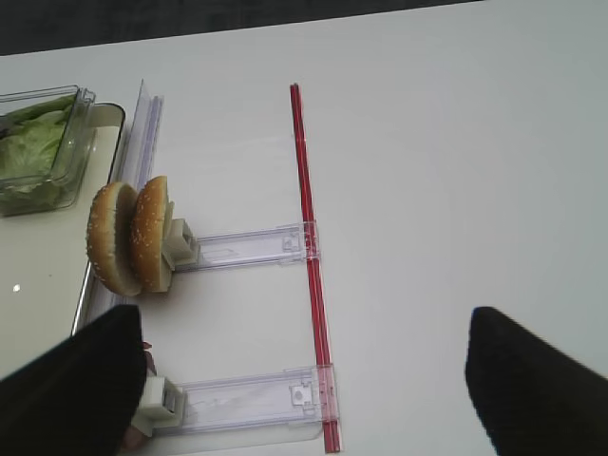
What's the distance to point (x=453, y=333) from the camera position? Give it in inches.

13.8 in

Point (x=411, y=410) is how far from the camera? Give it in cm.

32.0 cm

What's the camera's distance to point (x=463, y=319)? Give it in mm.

358 mm

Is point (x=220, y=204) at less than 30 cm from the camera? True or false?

false

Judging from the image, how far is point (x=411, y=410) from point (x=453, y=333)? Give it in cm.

6.7 cm

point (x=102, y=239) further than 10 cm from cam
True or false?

true

